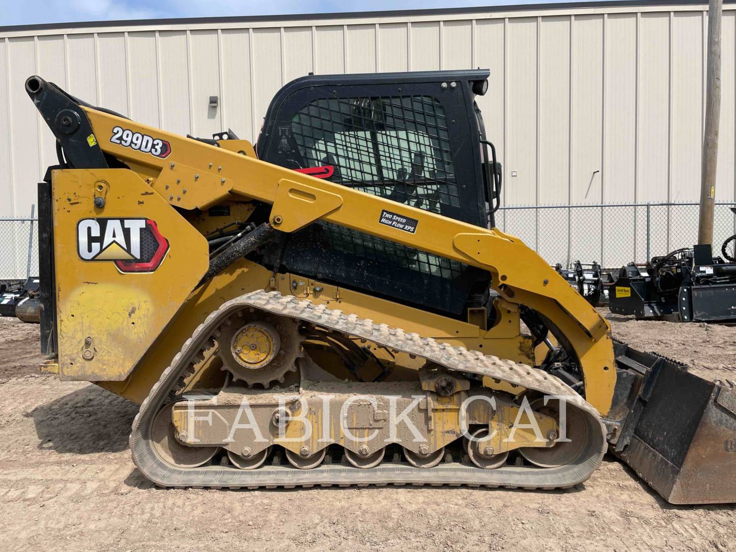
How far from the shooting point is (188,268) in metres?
3.37

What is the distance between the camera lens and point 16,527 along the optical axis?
2.87 m

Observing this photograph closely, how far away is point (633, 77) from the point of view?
41.6 feet

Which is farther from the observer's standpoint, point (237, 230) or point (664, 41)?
point (664, 41)

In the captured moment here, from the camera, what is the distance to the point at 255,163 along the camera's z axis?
3.38 m

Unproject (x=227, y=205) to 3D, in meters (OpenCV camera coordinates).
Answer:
(-0.94, -0.48, 3.73)

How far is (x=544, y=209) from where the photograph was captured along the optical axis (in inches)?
504

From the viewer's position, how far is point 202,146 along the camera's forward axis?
3396mm

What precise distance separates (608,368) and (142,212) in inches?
121

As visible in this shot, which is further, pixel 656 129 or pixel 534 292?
pixel 656 129

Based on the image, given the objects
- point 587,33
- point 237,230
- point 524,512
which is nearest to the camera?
point 524,512

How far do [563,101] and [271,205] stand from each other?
11.0 meters

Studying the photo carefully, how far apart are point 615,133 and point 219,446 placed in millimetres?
12301

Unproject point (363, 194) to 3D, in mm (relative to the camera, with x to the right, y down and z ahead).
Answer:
(-28, -491, 3359)

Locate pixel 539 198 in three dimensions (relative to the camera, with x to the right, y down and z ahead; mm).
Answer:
(3987, -1802, 12915)

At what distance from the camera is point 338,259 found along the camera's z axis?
3.71 m

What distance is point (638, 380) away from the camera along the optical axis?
3636 millimetres

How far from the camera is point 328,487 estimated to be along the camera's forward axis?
3.23 m

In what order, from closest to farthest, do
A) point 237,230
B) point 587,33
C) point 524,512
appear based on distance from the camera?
1. point 524,512
2. point 237,230
3. point 587,33

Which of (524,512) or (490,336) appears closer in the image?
(524,512)

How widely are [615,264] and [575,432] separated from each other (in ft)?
35.0

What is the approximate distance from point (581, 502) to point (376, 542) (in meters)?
1.21

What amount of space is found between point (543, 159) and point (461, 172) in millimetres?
9963
